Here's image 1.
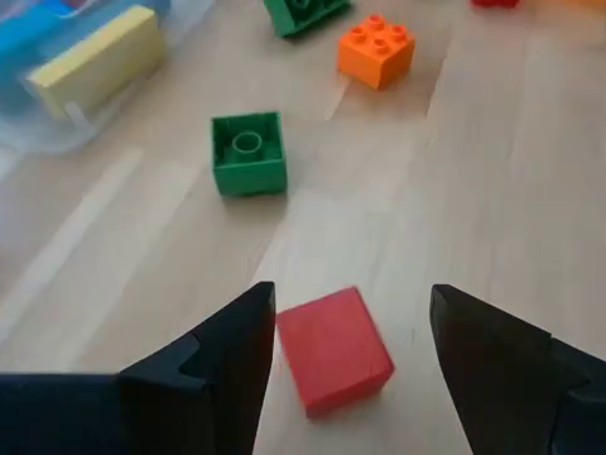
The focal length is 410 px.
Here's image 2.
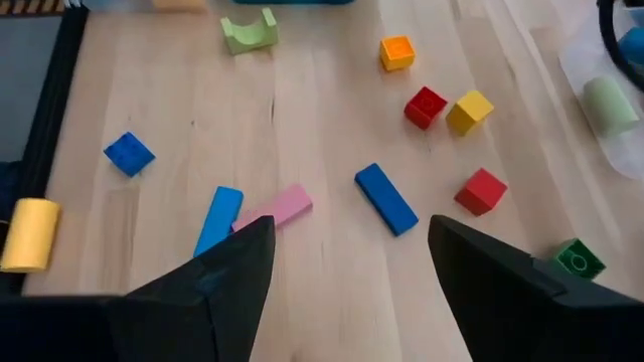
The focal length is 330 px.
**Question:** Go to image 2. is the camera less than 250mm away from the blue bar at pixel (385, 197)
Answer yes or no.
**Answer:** no

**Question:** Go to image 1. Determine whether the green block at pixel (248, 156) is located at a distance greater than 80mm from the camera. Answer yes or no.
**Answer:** yes

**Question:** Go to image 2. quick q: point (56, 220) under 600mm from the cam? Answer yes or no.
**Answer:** yes

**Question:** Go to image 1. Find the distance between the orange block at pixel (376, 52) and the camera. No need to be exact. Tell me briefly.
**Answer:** 221mm or so.

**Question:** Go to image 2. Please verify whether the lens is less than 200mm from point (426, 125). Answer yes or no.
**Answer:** no

